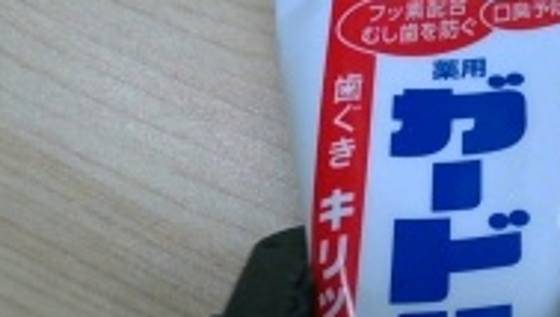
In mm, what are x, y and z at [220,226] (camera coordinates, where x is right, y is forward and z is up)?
(-10, 119, -13)

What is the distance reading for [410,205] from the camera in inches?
3.15

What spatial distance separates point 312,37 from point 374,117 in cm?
1.6

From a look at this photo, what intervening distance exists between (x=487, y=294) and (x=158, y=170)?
0.069m

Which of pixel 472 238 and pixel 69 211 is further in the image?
pixel 69 211

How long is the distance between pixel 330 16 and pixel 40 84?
0.063m

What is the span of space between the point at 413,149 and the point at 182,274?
0.054m

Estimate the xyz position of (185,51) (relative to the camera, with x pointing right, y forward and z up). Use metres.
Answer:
(-0.017, 0.129, 0.020)

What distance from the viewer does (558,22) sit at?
0.087m

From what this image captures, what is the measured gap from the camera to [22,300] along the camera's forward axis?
12.0cm

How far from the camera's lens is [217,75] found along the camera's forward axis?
0.127 metres

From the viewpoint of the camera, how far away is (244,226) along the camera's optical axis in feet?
0.389

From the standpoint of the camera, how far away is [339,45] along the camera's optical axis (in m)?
0.092

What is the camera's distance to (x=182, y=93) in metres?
0.127

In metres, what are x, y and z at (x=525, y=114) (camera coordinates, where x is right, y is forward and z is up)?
(0.032, 0.082, 0.006)

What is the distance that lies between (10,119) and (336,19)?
0.069 metres

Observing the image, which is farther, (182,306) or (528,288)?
(182,306)

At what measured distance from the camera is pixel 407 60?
88 millimetres

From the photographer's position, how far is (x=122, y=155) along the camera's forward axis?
12.5 cm

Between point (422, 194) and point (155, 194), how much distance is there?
0.191ft

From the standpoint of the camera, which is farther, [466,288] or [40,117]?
[40,117]
